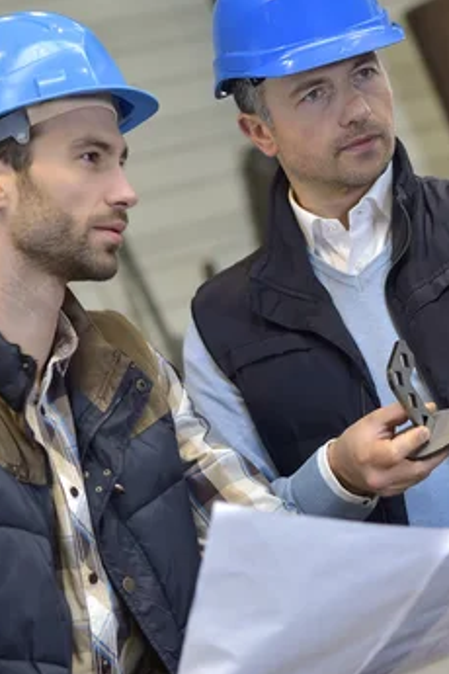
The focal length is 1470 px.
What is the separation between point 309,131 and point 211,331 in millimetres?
372

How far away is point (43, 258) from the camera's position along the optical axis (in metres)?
2.04

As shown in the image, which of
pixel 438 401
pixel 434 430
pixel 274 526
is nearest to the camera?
pixel 274 526

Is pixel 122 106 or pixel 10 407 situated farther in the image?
pixel 122 106

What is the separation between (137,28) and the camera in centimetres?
518

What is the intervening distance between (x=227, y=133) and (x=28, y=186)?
3.26 m

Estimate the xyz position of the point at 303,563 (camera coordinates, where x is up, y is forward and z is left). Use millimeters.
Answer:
(-187, 1211, -65)

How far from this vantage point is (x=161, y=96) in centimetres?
519

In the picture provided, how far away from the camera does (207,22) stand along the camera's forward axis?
17.4 feet

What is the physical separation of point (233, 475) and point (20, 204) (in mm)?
486

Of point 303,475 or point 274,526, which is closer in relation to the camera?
point 274,526

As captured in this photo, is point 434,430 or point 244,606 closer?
point 244,606

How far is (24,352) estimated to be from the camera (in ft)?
6.49

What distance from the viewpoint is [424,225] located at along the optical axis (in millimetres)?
2371

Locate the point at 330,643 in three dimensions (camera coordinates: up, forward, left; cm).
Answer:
(-27, 129, -9)

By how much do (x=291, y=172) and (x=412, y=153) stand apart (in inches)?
126

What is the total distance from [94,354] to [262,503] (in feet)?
1.04

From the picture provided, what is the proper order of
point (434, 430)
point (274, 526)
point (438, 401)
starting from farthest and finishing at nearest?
point (438, 401) → point (434, 430) → point (274, 526)

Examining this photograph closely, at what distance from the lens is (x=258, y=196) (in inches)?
206

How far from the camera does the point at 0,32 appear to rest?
2.09m

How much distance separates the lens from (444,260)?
7.72 ft

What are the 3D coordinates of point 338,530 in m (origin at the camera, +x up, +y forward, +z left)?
(-0.16, 1.20, -0.09)

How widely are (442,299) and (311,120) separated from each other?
39cm
